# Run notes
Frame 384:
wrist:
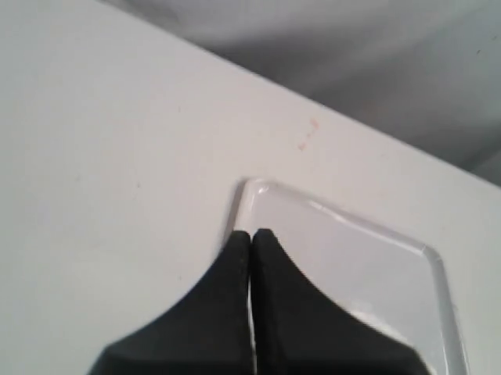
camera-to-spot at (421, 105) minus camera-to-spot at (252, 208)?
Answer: Approx. 319 mm
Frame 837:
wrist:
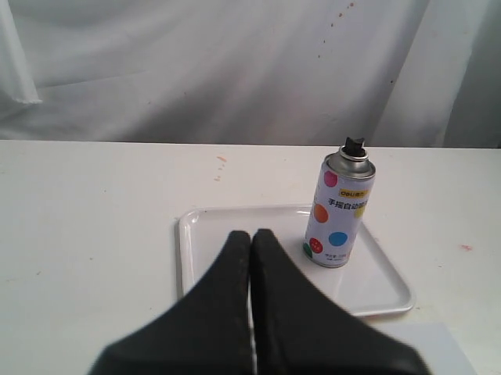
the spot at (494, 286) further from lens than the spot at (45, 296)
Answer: Yep
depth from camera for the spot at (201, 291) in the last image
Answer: Approx. 80 mm
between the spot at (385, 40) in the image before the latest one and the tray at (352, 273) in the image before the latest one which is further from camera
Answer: The spot at (385, 40) in the image before the latest one
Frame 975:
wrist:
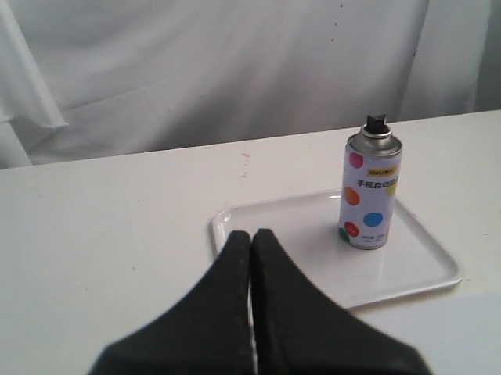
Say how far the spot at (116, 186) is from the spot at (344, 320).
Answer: Approx. 604 mm
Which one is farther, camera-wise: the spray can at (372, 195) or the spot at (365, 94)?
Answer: The spot at (365, 94)
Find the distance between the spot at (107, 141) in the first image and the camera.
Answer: Approx. 407 mm
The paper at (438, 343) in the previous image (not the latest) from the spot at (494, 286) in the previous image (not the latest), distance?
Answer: Approx. 140 mm
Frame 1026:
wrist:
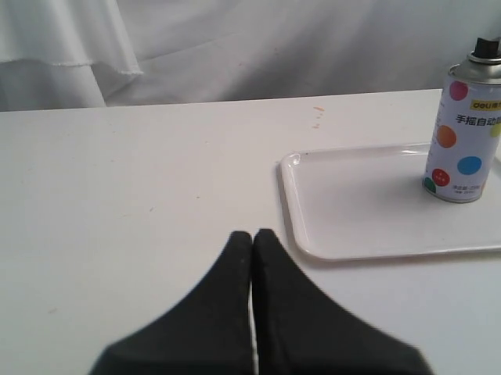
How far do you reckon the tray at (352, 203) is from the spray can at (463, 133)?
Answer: Approx. 129 mm
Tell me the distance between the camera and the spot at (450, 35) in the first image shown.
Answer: Approx. 646 mm
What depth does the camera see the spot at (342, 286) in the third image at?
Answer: Approx. 430 mm
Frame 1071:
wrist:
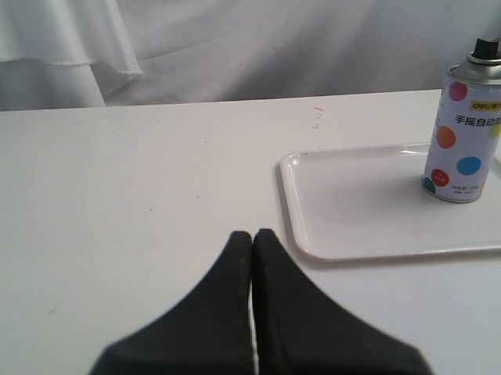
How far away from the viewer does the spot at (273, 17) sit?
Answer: Approx. 759 mm
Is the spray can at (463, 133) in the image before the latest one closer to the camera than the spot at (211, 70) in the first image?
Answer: Yep
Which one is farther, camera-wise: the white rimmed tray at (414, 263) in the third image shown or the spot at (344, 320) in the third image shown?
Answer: The white rimmed tray at (414, 263) in the third image shown
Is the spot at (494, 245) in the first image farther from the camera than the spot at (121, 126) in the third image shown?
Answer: Nope
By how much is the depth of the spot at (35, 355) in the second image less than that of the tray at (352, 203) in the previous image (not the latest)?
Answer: 76 mm
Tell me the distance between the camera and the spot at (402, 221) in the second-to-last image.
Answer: Approx. 399 mm
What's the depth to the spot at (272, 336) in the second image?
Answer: Approx. 64 mm
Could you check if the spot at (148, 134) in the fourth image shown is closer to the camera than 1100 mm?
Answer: Yep
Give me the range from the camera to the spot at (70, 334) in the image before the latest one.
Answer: Approx. 314 mm
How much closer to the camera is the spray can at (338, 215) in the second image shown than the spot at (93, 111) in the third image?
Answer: 359 mm
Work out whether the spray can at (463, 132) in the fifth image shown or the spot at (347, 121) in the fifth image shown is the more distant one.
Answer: The spot at (347, 121) in the fifth image shown
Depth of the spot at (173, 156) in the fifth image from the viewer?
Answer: Approx. 543 mm
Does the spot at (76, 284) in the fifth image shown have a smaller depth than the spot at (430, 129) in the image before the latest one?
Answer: Yep
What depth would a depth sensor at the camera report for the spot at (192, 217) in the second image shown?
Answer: Approx. 534 mm
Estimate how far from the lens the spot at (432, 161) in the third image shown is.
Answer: Approx. 641 mm
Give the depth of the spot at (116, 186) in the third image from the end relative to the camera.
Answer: Approx. 627 mm
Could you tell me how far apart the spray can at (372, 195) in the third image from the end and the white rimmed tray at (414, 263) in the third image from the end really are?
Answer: Approx. 99 mm
